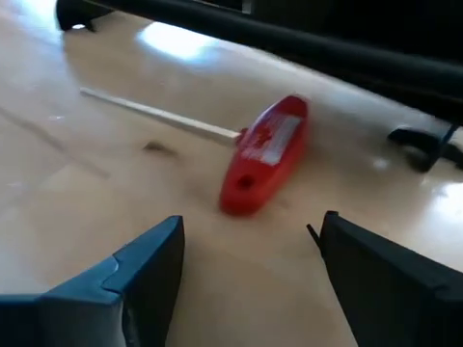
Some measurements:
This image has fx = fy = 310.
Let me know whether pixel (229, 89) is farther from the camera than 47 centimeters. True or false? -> false
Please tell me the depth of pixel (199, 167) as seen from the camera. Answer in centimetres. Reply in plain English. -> About 14.8 centimeters from the camera.
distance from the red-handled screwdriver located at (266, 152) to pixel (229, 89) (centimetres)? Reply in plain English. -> About 7.9 centimeters.
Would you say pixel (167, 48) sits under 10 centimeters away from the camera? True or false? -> false
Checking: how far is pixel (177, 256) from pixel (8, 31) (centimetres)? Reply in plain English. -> approx 25.9 centimeters
